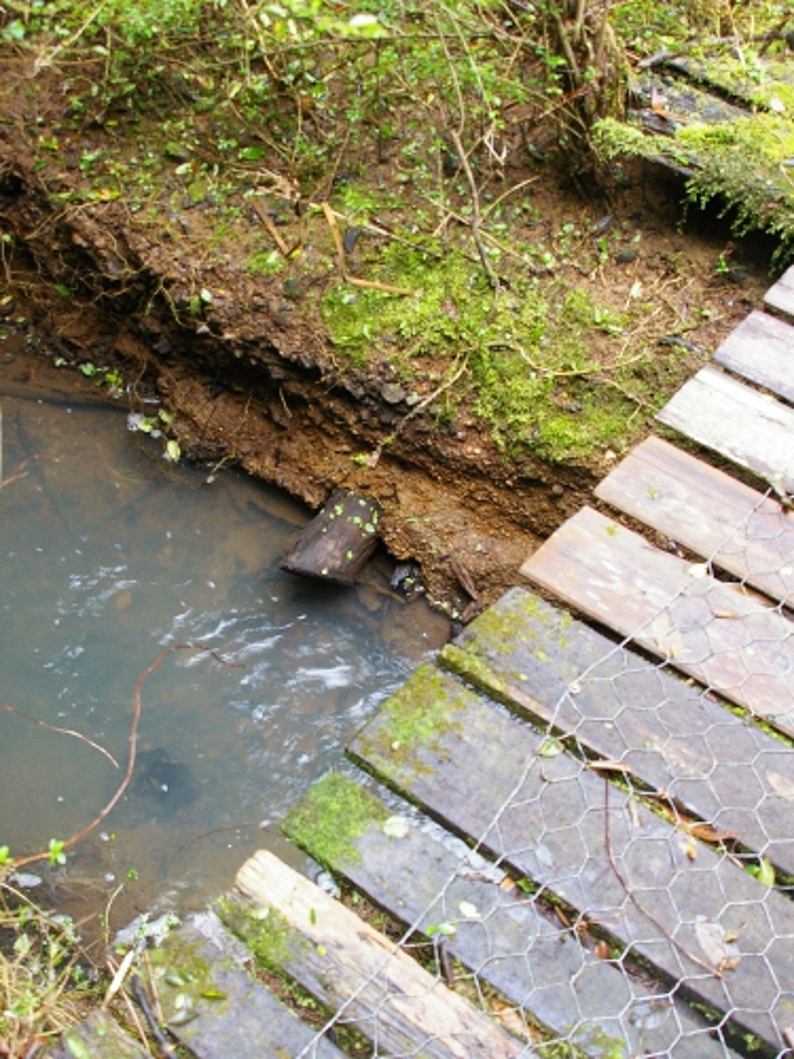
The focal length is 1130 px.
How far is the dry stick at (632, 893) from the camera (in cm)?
206.8
